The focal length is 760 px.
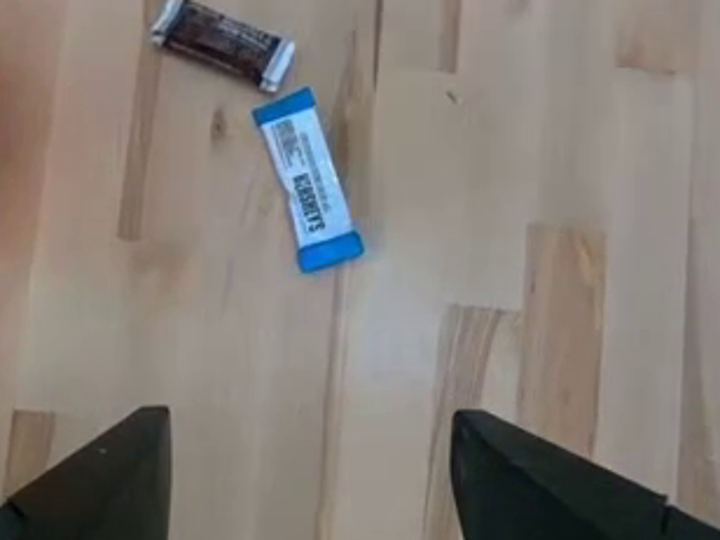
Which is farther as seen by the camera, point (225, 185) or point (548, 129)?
point (548, 129)

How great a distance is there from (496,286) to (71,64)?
0.265 metres

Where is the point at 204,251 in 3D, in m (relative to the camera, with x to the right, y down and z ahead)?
(-0.085, -0.010, 0.404)

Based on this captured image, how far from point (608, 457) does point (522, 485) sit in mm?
359

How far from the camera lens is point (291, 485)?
0.391 m

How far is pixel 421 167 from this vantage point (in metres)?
0.429

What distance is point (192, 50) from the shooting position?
412mm

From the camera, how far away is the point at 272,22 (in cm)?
43.0

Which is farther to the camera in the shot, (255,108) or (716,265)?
(716,265)

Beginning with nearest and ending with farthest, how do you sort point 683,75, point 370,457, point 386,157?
1. point 370,457
2. point 386,157
3. point 683,75

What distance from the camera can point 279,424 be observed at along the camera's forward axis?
39.5cm

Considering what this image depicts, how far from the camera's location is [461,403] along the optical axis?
1.350 ft

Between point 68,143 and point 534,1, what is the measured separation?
10.76 inches

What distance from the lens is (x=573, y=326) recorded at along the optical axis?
42.7 cm

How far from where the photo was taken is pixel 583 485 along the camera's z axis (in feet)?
0.273

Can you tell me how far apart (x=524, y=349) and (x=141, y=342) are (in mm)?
205

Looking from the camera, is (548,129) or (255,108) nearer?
(255,108)

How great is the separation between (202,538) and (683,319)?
283mm

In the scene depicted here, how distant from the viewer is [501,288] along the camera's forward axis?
1.392 feet

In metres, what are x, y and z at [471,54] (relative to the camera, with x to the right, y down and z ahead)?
(0.060, -0.120, 0.443)

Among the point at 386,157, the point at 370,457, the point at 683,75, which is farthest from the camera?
the point at 683,75

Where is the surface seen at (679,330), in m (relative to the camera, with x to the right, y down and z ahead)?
(0.169, 0.034, 0.435)

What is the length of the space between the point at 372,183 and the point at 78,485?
0.357 m
